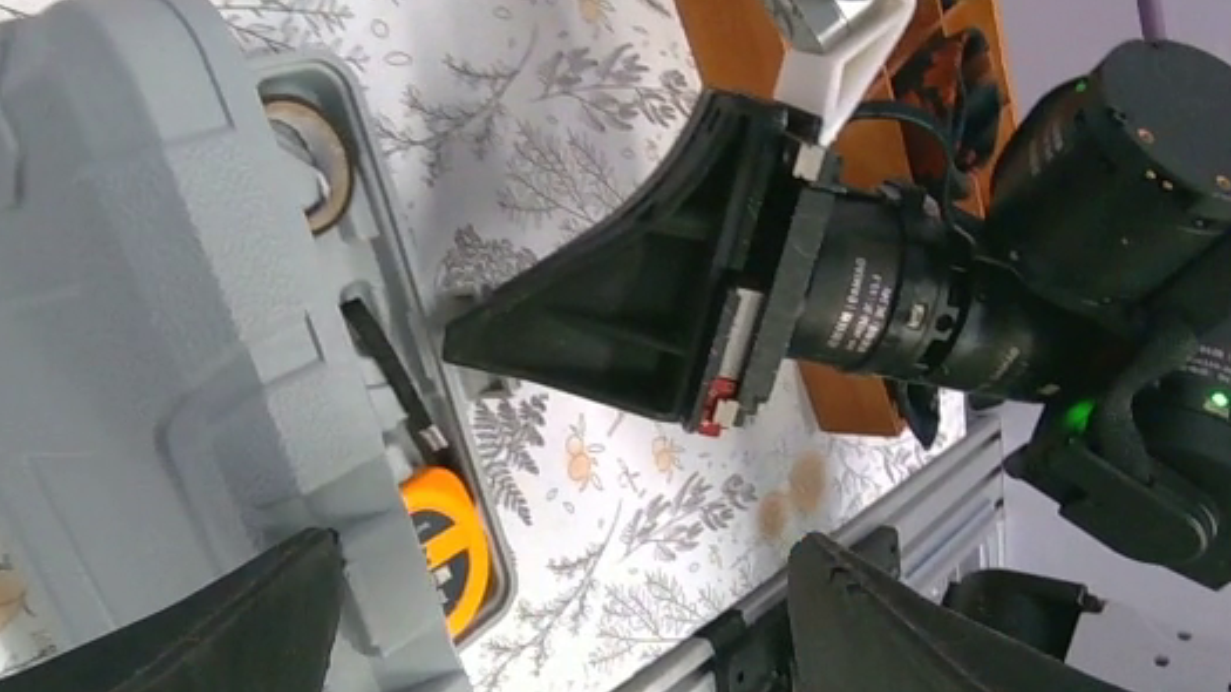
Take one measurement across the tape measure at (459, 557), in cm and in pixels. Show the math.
True size ≈ 5.3 cm
Endpoints: (429, 470), (477, 610)
Size in the image = √((477 − 429)² + (610 − 470)²) = 148 px
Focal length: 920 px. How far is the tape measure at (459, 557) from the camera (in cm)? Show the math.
Distance = focal length × true size / size in the image = 920 × 5.3 / 148 = 32.9 cm
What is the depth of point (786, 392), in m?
0.515
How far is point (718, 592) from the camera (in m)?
0.479
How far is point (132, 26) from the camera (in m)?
0.124
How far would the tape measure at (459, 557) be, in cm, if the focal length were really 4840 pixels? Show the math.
Distance = focal length × true size / size in the image = 4840 × 5.3 / 148 = 173.3 cm
